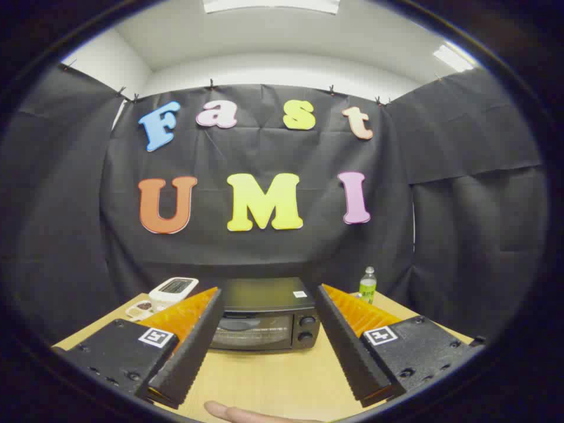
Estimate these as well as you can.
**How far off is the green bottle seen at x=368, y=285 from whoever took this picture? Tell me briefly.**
0.543 metres or so.

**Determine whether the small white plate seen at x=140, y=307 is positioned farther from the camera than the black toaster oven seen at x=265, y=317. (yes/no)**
yes

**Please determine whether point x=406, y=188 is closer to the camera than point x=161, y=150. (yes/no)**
no

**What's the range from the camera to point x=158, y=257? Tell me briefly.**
Roughly 0.738 metres.

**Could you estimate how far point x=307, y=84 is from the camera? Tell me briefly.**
It's roughly 1.177 metres from the lens.

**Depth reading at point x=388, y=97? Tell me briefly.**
Maybe 1.256 metres.

